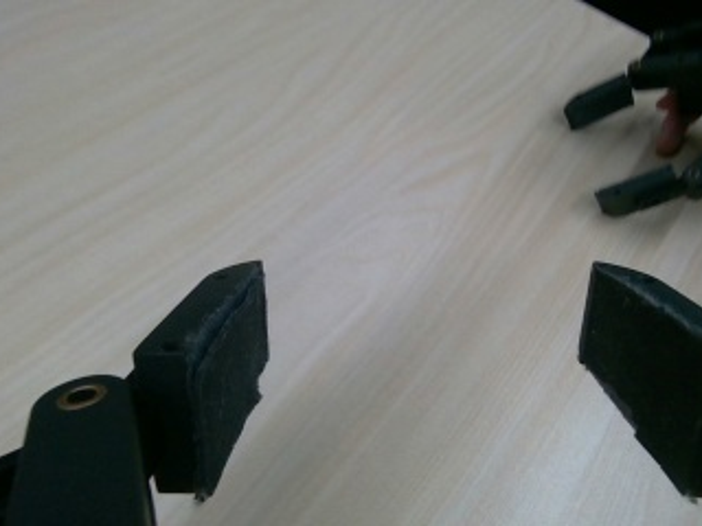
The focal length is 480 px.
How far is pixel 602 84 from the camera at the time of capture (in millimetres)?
285

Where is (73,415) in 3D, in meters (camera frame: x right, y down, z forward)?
(-0.036, 0.020, 0.065)

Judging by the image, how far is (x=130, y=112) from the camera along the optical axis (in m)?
0.280

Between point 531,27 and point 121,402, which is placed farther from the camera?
point 531,27

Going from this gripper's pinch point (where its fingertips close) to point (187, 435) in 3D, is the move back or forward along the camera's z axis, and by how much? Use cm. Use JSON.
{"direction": "back", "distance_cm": 4.1}

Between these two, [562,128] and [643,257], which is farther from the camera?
[562,128]

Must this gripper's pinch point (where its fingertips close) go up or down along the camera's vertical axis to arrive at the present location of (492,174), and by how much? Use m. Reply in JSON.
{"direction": "up", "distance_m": 0.060}

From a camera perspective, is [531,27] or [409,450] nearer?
[409,450]

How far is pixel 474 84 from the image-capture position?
326 millimetres

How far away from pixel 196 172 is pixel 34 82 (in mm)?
118

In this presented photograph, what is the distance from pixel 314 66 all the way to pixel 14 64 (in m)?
0.177

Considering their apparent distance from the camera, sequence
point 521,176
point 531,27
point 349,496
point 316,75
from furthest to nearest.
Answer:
point 531,27, point 316,75, point 521,176, point 349,496

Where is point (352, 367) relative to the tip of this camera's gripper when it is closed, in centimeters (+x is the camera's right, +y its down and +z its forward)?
(-1.7, 4.0, 10.1)

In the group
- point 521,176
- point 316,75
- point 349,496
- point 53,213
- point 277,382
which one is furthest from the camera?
point 316,75

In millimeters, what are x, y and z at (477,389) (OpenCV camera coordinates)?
(57, 57, 212)

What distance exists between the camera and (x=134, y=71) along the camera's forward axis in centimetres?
29.8

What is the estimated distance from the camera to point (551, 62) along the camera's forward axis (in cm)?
34.7

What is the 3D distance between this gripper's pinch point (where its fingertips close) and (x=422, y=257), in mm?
136

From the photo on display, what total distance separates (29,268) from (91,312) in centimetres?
3.8

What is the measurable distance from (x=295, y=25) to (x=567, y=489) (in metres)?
0.330

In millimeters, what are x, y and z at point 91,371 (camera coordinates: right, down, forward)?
(-107, 45, 203)

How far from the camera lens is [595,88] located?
0.941ft

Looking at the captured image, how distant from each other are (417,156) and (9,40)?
0.260 m

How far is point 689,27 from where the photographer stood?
0.858 feet

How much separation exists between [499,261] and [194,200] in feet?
0.535

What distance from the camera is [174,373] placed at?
69mm

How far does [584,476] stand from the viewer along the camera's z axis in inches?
7.67
